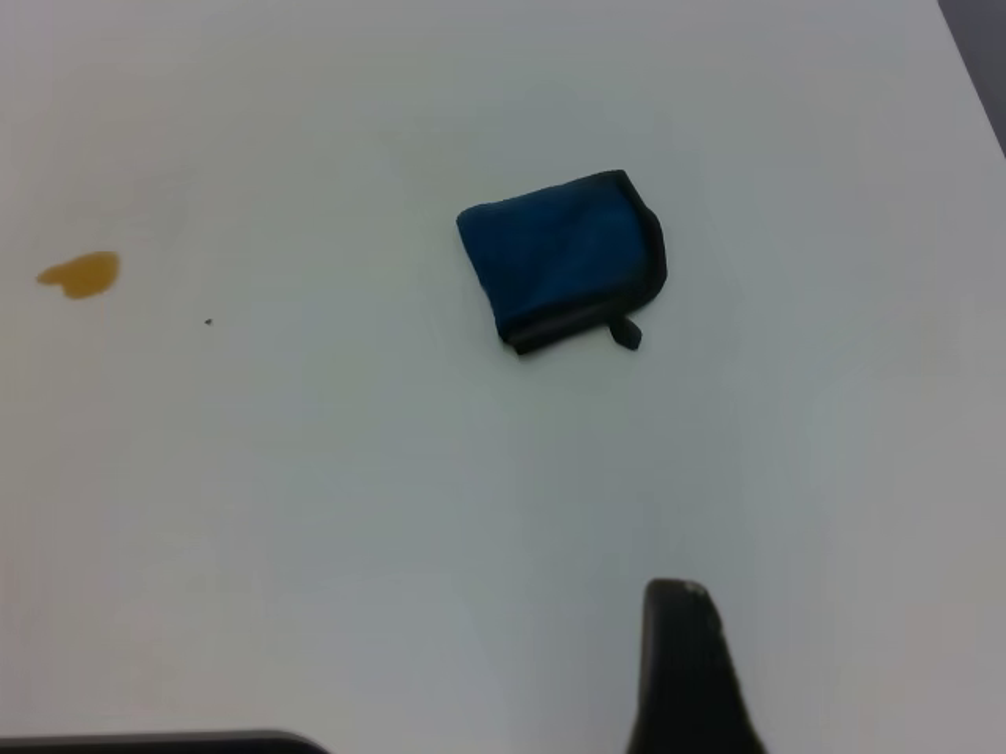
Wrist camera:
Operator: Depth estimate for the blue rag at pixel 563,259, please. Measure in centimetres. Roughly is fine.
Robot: The camera is 57 cm from the blue rag at pixel 563,259.
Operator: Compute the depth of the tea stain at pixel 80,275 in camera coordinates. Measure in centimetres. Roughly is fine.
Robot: It's about 61 cm away.
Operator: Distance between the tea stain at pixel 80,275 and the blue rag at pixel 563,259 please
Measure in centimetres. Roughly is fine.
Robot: It's about 30 cm.
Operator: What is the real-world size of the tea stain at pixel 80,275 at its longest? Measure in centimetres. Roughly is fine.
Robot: That's around 4 cm.
